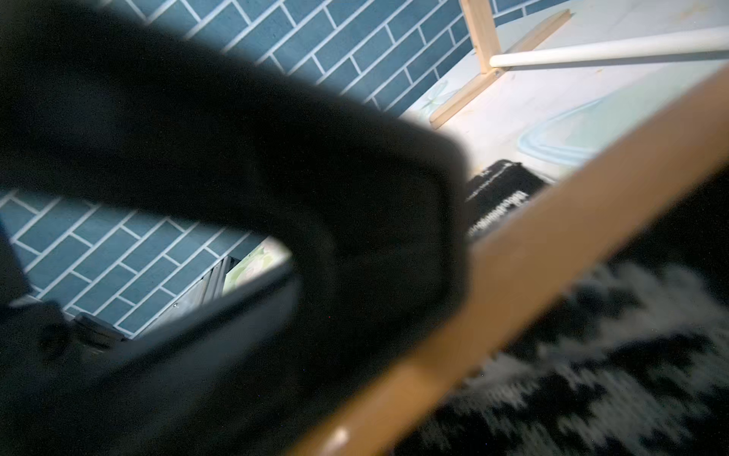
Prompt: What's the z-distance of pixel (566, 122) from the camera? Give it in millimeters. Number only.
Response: 220

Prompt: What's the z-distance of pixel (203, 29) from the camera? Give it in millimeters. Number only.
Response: 422

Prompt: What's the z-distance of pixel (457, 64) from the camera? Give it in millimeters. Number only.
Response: 496

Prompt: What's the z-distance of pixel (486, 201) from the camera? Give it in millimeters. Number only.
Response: 177

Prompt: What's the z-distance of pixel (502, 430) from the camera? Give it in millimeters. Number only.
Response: 67

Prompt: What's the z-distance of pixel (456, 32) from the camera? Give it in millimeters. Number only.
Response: 514

